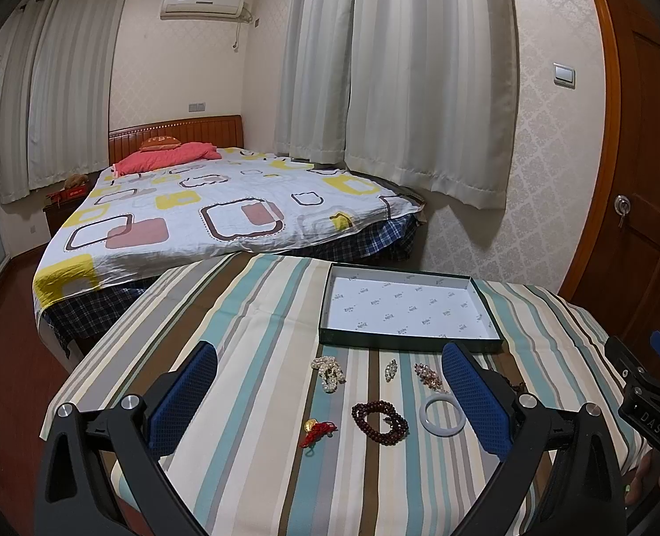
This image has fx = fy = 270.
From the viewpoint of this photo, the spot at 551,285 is 80.3 centimetres away.
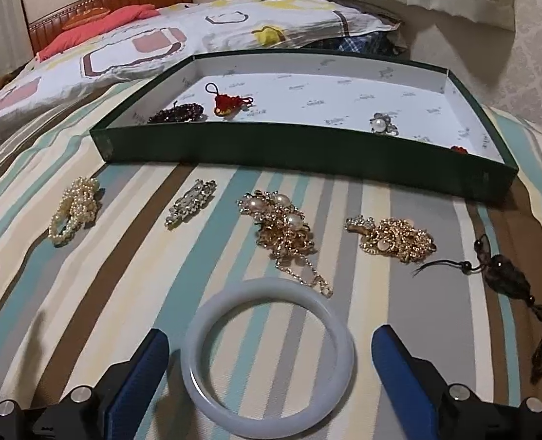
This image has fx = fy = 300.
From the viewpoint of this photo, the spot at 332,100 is 28.3 centimetres away.
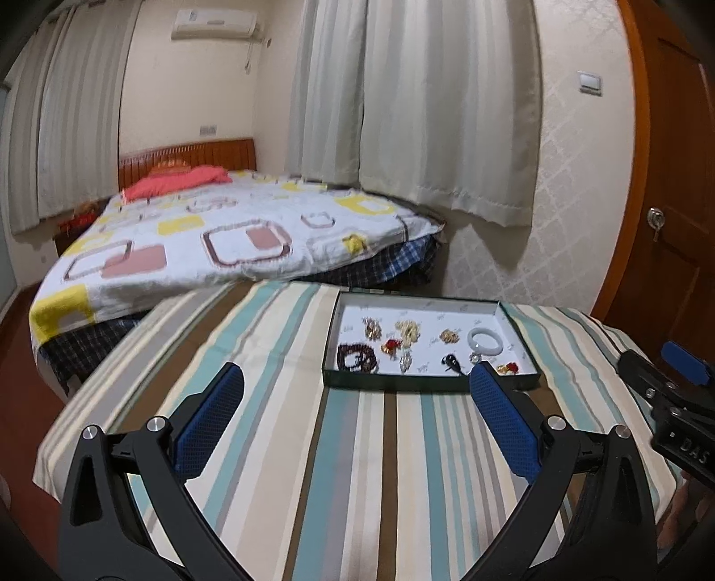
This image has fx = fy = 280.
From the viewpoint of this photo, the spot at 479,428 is 29.8 centimetres away.
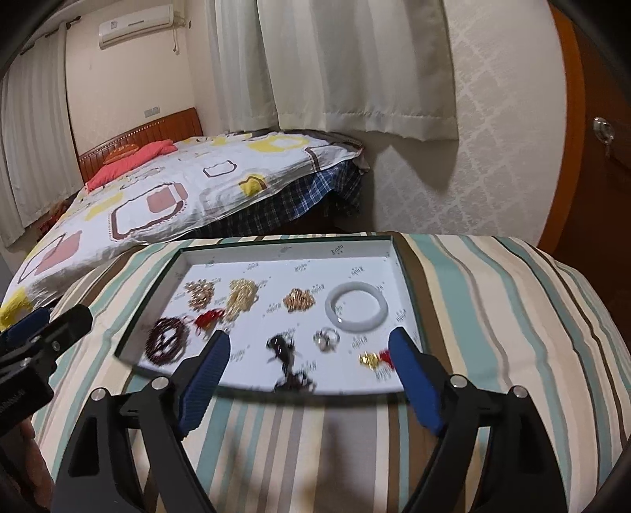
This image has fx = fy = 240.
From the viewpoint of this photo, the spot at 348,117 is 72.0 centimetres away.
